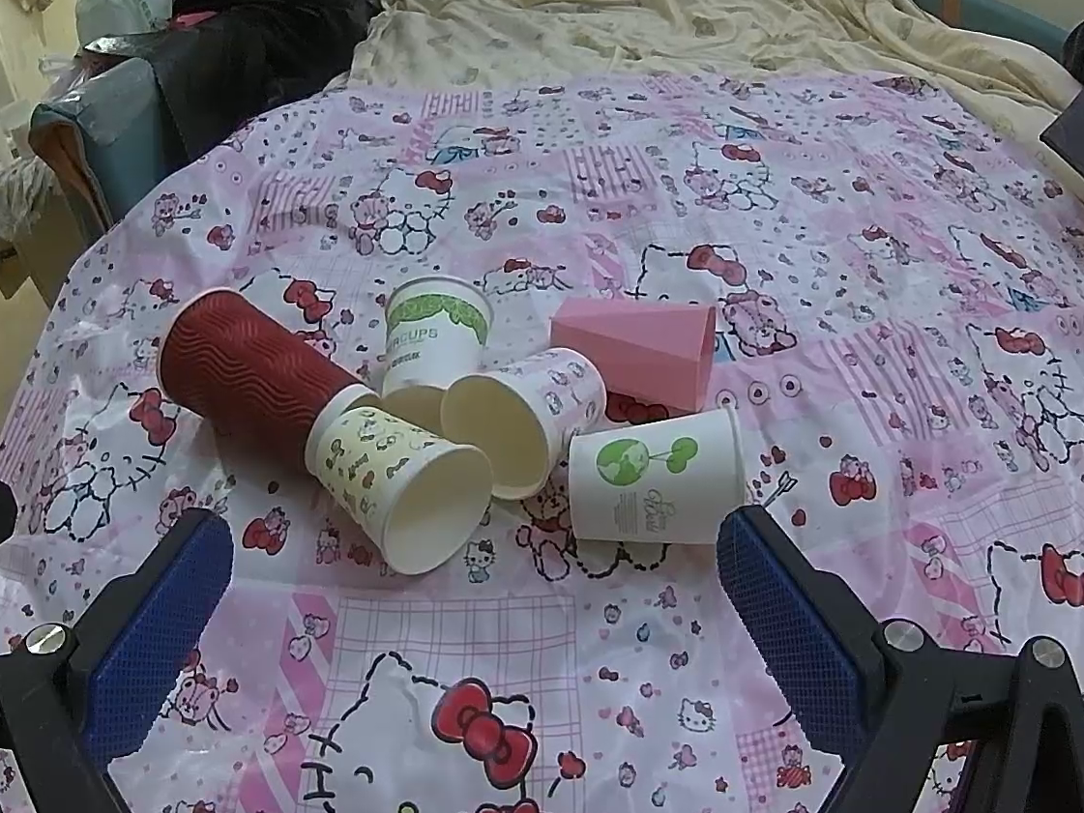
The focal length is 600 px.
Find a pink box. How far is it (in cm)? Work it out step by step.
Position in the image: (638, 348)
Endpoints: (578, 352), (712, 362)
Apparent size = √((712 − 578)² + (362 − 352)²) = 134 px
True size ≈ 7.8 cm
Depth = focal length × true size / apparent size = 600 × 7.8 / 134 = 34.9 cm
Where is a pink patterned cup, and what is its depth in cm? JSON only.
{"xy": [523, 411], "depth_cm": 28.0}
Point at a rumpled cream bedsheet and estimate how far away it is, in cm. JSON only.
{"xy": [643, 1], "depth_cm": 117.7}
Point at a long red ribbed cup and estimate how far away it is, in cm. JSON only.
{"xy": [252, 371], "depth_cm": 31.9}
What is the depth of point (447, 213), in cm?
56.7
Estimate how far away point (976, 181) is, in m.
0.498
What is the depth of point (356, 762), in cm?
20.4
